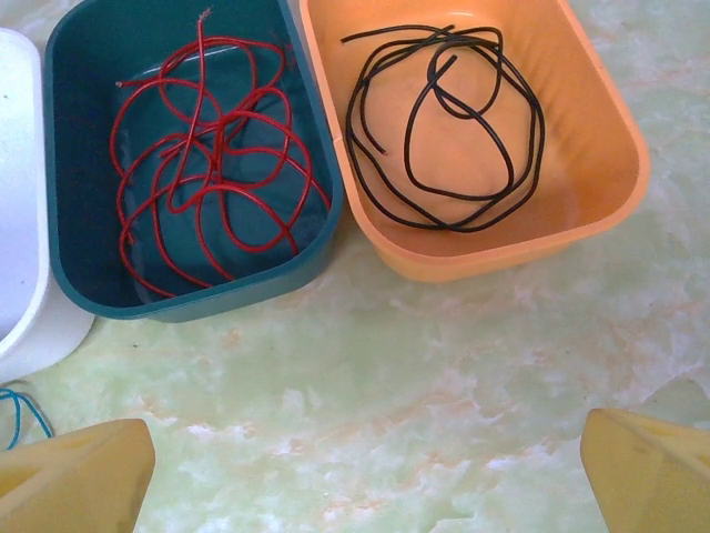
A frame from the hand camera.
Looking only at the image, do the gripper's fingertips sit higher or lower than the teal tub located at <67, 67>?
In the image, the gripper's fingertips appear lower than the teal tub located at <67, 67>.
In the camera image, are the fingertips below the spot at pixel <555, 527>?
No.
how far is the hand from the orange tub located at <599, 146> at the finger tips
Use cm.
Straight-line range from the fingertips to the orange tub located at <599, 146>: 24.7 cm.
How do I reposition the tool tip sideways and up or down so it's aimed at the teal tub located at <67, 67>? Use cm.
To aim the arm at the teal tub located at <67, 67>, jog it 20.2 cm left and 7.4 cm up.
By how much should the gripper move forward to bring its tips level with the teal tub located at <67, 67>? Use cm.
The approach depth from the fingertips to the teal tub located at <67, 67> is about 25.4 cm.
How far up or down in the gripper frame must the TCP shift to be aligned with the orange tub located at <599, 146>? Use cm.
For the arm to point straight at the orange tub located at <599, 146>, its up/down shift in gripper coordinates is 3.0 cm up.
